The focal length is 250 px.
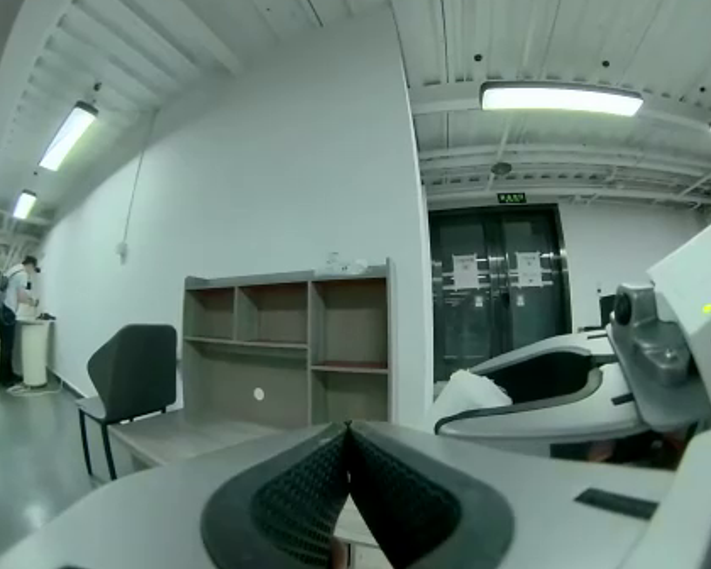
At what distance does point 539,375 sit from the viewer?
147 millimetres

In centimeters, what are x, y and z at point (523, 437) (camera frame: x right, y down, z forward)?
(7.4, 6.6, 9.0)

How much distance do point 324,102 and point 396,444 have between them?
1330 millimetres

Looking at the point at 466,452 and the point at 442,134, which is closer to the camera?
the point at 466,452

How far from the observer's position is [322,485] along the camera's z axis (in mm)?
78

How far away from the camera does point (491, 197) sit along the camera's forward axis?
2.87 meters

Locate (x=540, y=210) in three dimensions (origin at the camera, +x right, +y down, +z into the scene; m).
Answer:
(2.590, -1.046, 3.117)

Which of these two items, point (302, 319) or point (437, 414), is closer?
point (437, 414)

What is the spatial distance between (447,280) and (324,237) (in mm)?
2761

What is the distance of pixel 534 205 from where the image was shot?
3146 millimetres

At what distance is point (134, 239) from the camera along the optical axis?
1380 millimetres

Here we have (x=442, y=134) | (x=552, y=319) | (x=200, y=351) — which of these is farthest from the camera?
(x=552, y=319)

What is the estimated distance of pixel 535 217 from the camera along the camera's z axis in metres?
3.13

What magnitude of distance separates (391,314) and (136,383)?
1061 millimetres

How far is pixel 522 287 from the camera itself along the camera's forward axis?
3.08m

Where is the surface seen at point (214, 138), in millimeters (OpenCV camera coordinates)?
(-798, -854, 1242)

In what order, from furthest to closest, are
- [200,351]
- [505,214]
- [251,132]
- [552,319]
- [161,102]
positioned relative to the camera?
[505,214] → [552,319] → [161,102] → [251,132] → [200,351]

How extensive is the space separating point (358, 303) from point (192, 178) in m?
1.22

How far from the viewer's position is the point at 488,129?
6.848 ft

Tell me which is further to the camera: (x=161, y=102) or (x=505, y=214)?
(x=505, y=214)

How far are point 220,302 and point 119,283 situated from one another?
1.11 metres

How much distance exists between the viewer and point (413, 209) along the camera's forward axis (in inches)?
34.27

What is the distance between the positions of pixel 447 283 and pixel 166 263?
10.257 ft
